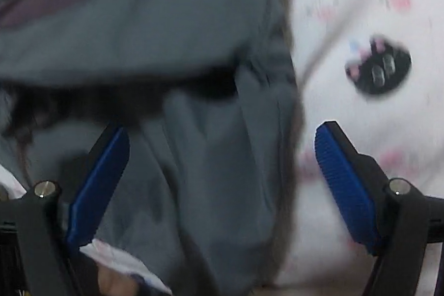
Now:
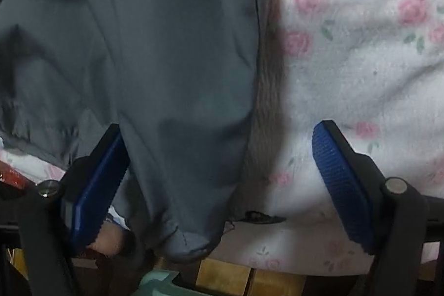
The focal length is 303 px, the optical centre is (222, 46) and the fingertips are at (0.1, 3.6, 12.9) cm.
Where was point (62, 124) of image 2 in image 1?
[119, 219]
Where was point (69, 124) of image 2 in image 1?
[125, 218]
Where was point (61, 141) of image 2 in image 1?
[116, 231]
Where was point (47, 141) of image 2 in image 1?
[105, 231]
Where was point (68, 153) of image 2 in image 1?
[121, 239]
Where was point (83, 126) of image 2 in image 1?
[137, 222]
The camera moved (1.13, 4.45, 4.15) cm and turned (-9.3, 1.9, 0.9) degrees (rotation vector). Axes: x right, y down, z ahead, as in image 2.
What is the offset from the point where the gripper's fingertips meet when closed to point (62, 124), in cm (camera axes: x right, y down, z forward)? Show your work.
In image 1: (119, 219)
Lens distortion: large, but it mostly cancels out here
Without the rotation = (119, 219) rotated by (9.3, -1.9, -0.9) degrees = (118, 162)
Disparity in x = 118 - 62 = 56 px
Pixels from centre = 118 - 222 = -104 px
Depth = (focal length * move right - pixels from centre * move ahead) / disparity = (303 * 1.13 - (-104) * 4.15) / 56 = (342.39 - (-431.6)) / 56 = 773.99 / 56 = 13.8 cm
Right of the camera ≈ -8.3 cm
Down from the camera ≈ 4.1 cm
Offset = (right, down, depth) - fingertips = (-8.3, 4.1, 13.8) - (0.1, 3.6, 12.9) = (-8.4, 0.5, 0.9) cm
Between the fingers? no
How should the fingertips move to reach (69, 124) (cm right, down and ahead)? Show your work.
In image 1: (125, 218)
Lens distortion: large, but it mostly cancels out here
Without the rotation = (125, 218) rotated by (9.3, -1.9, -0.9) degrees = (124, 161)
Disparity in x = 124 - 69 = 55 px
Pixels from centre = 124 - 222 = -98 px
Depth = (focal length * move right - pixels from centre * move ahead) / disparity = (303 * 1.13 - (-98) * 4.15) / 55 = (342.39 - (-406.7)) / 55 = 749.09 / 55 = 13.6 cm
Right of the camera ≈ -7.8 cm
Down from the camera ≈ 4.0 cm
Offset = (right, down, depth) - fingertips = (-7.8, 4.0, 13.6) - (0.1, 3.6, 12.9) = (-7.9, 0.4, 0.7) cm
Between the fingers? no
